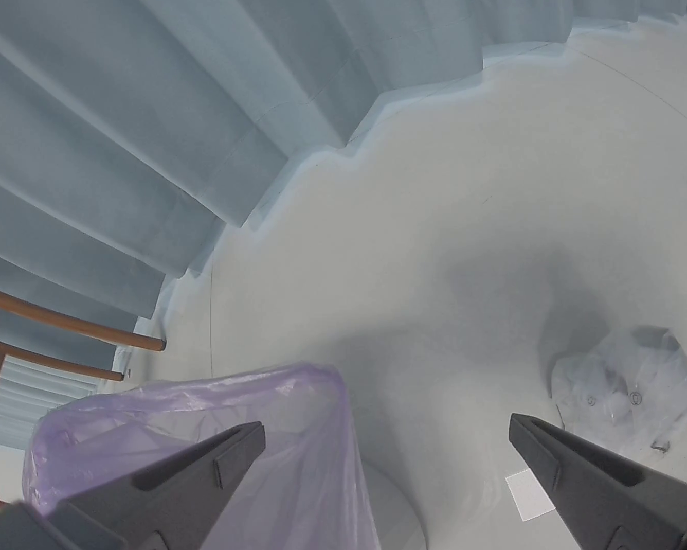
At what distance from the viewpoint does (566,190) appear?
0.696ft

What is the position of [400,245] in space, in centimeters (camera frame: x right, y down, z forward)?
(6.5, -3.4, 30.1)

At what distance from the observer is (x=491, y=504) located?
148 mm

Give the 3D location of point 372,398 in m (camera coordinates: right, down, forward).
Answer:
(0.026, 0.123, 0.247)

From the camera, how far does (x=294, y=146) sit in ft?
1.506

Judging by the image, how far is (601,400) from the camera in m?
0.108

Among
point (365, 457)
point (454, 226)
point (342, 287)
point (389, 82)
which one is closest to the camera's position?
point (365, 457)

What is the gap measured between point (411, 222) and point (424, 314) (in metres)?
0.115

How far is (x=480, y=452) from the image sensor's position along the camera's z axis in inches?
6.79

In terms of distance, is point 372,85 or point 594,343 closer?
point 594,343

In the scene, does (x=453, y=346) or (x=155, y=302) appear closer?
(x=453, y=346)

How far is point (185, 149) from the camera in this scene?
34.5cm

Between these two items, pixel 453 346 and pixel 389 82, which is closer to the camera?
pixel 453 346

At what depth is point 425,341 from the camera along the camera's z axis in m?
0.241

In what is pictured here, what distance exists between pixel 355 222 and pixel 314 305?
12.3 cm

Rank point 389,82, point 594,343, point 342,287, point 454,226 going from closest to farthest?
point 594,343 → point 454,226 → point 342,287 → point 389,82

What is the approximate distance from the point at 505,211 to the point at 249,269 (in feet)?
1.303

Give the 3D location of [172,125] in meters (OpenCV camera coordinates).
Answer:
(-0.243, -0.207, 0.319)

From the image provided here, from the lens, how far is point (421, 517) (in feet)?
0.569

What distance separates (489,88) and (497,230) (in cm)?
26.8

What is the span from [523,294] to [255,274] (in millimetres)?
387

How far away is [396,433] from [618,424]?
184 mm

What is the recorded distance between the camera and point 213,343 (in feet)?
1.443
